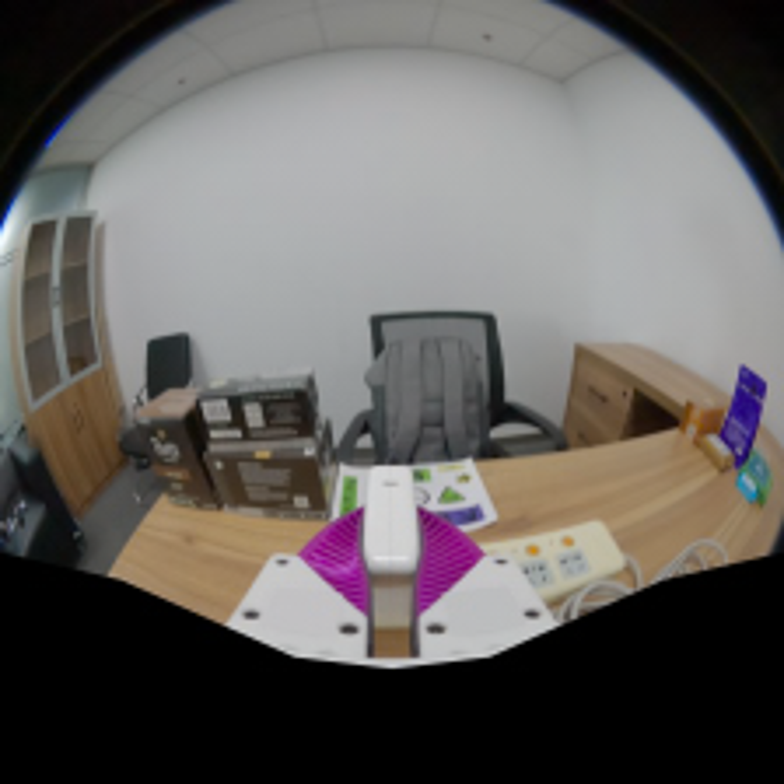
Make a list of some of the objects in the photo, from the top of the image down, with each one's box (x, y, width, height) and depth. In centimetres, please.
- black office chair: [336, 312, 231, 154], 94.2 cm
- black office chair: [119, 332, 73, 172], 132.2 cm
- gray backpack: [364, 336, 130, 130], 79.5 cm
- wooden drawer cabinet: [564, 346, 115, 102], 88.8 cm
- dark cardboard box: [200, 371, 118, 70], 29.3 cm
- dark cardboard box: [136, 388, 84, 120], 27.8 cm
- dark cardboard box: [203, 420, 133, 98], 31.4 cm
- sticker sheet: [332, 458, 165, 74], 37.7 cm
- white power strip: [480, 522, 146, 80], 21.6 cm

